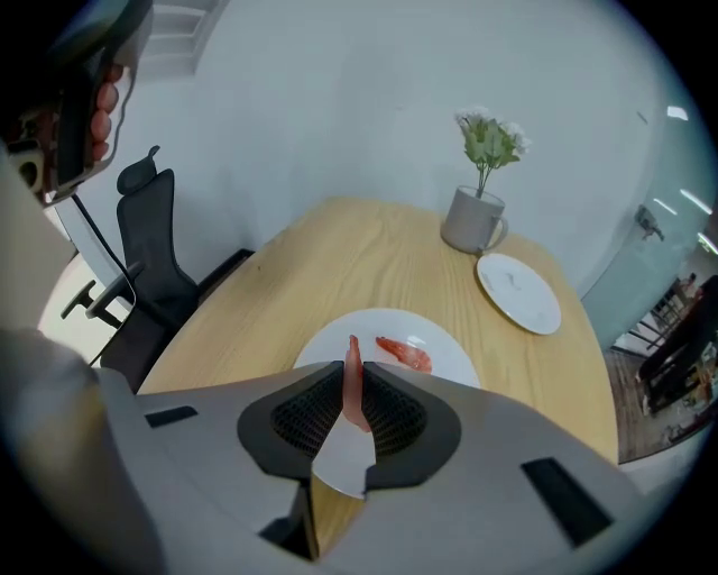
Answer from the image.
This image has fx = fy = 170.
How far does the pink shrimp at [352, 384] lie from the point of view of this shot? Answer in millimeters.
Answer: 98 mm.
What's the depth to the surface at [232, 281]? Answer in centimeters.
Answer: 20.8 cm.
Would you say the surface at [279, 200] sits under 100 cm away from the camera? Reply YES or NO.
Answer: YES.
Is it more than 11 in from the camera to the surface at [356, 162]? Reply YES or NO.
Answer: YES.
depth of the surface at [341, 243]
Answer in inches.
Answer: 10.7 in.
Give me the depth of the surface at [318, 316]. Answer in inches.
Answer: 7.0 in.
